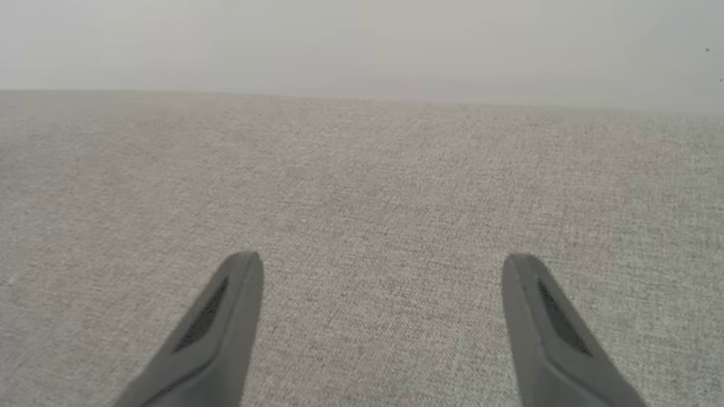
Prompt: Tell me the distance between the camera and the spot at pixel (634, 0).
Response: 420 millimetres

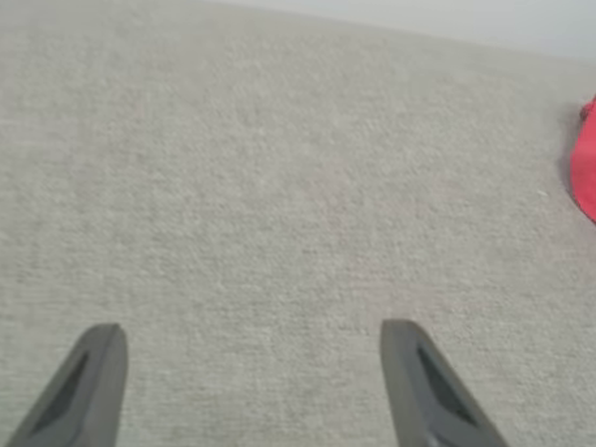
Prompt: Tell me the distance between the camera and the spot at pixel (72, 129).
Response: 264 millimetres

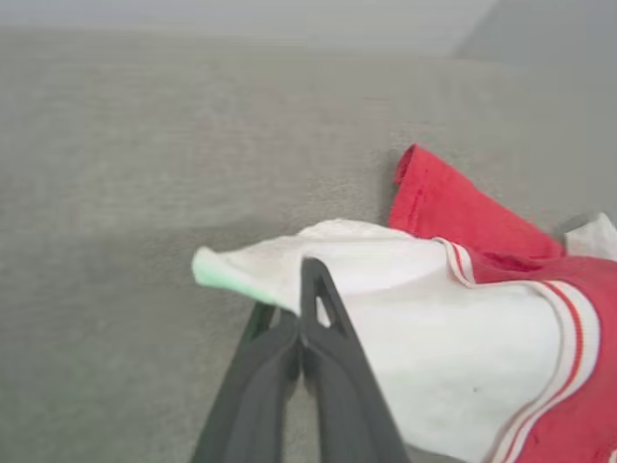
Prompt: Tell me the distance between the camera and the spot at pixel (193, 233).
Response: 236 millimetres

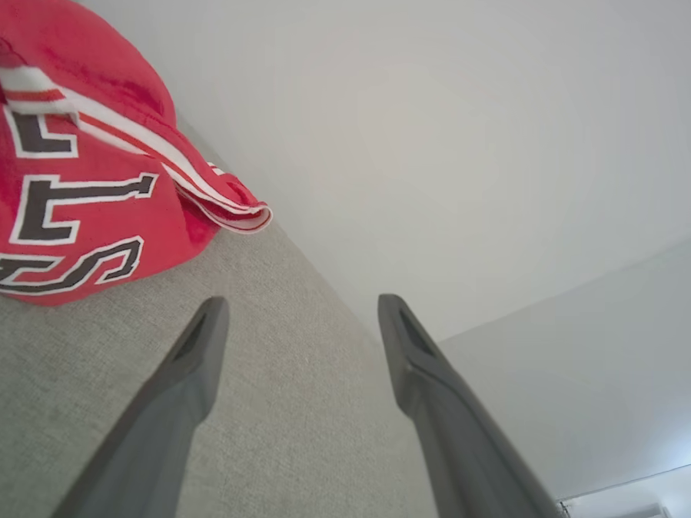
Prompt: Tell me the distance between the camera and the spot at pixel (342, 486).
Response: 273 millimetres

